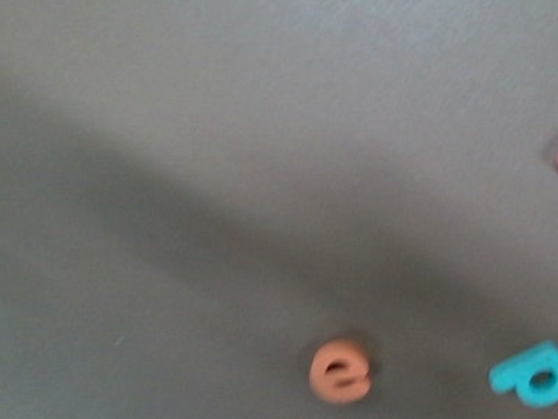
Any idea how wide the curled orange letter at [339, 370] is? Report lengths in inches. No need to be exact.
I'd put it at 1 in.
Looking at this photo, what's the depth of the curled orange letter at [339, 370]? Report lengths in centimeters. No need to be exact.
That's 23 cm.
